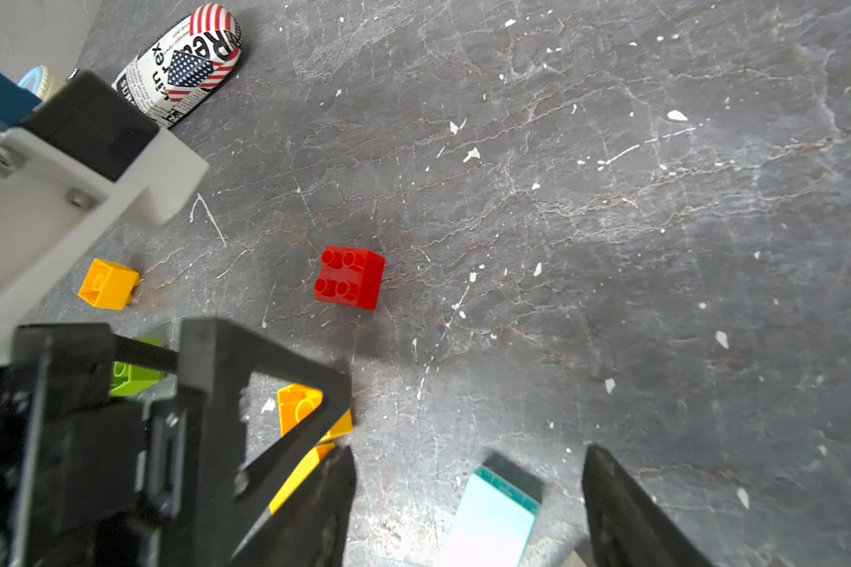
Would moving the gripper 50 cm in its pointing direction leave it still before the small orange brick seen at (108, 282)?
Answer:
no
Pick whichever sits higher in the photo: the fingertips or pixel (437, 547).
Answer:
the fingertips
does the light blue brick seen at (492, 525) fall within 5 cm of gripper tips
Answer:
no
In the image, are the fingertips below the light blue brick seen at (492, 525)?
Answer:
no
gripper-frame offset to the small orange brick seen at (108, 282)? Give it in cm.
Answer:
left by 29.6 cm, then down by 5.5 cm, then forward by 18.4 cm
